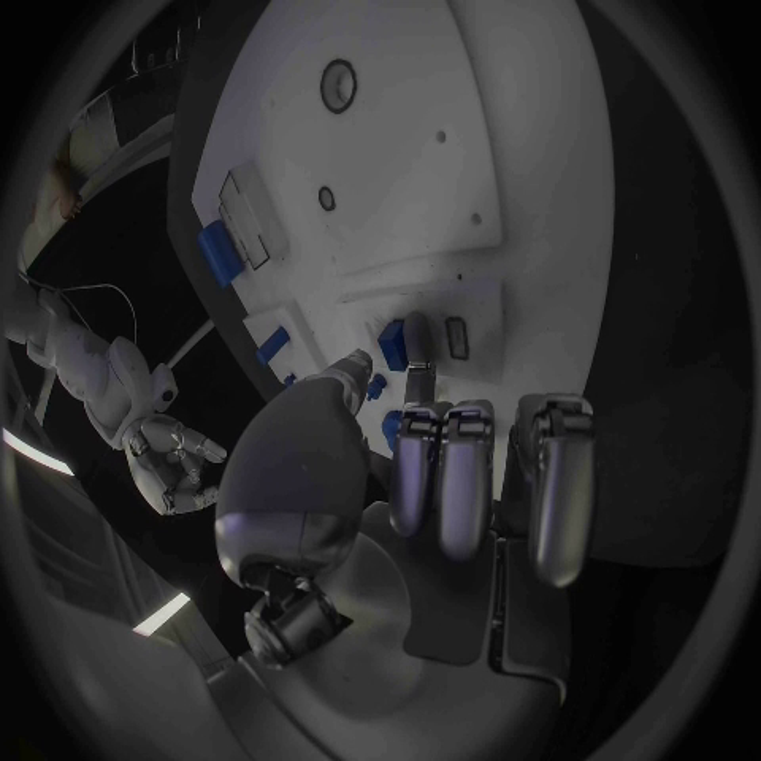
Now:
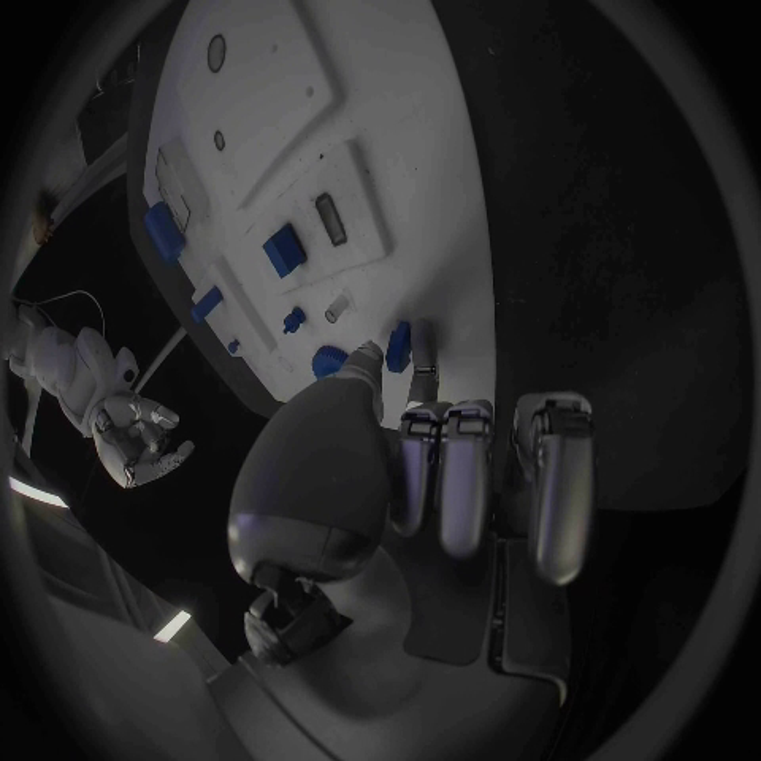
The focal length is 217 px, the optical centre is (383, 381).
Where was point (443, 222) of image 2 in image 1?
[549, 369]
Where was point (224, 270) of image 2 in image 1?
[296, 316]
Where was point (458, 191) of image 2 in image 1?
[569, 353]
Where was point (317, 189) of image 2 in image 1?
[451, 310]
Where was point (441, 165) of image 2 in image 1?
[564, 332]
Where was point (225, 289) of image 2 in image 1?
[295, 333]
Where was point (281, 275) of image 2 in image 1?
[391, 369]
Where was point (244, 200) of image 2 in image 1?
[350, 274]
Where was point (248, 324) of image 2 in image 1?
[315, 370]
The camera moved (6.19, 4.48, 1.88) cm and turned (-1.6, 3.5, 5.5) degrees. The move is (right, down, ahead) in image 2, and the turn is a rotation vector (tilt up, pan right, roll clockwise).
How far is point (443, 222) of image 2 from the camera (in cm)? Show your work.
In image 1: (549, 369)
Lens distortion: too large to triangulate
Depth by eye ≈ 9.3 cm
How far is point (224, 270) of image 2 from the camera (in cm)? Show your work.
In image 1: (296, 316)
Lens distortion: too large to triangulate
Depth by eye ≈ 17.9 cm
